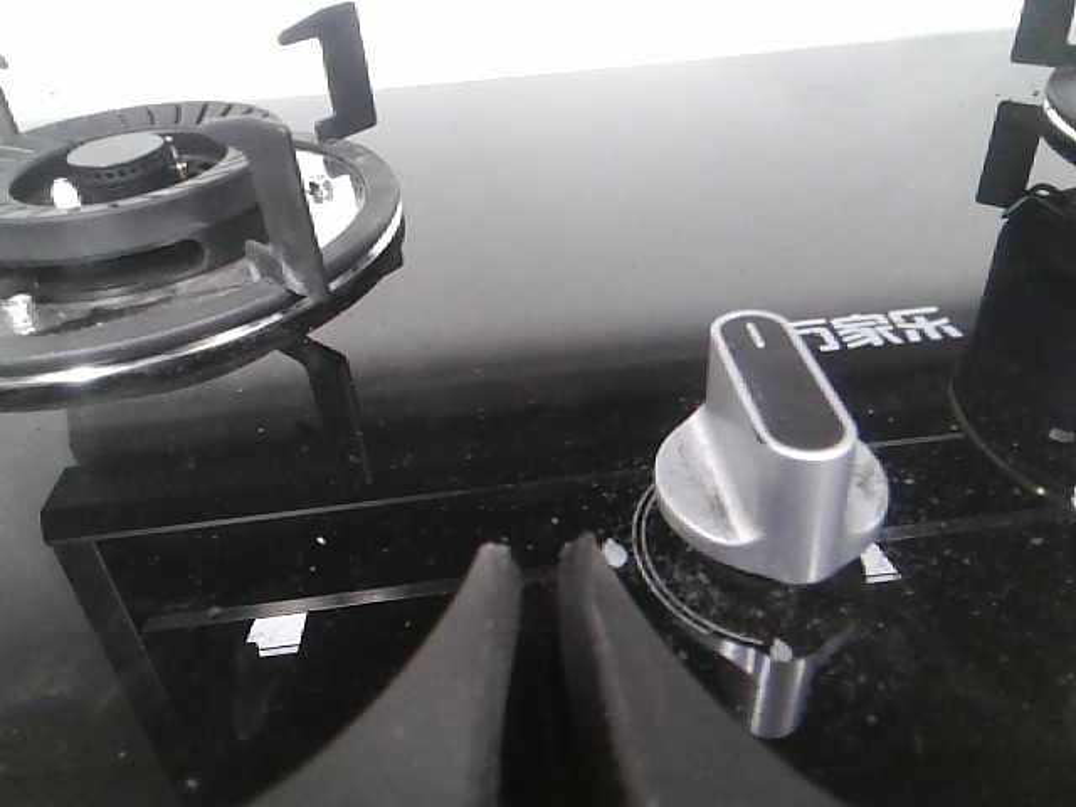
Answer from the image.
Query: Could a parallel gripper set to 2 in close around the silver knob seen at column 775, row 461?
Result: yes
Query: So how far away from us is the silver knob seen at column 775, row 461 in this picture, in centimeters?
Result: In this image, the depth of the silver knob seen at column 775, row 461 is roughly 13.2 cm.
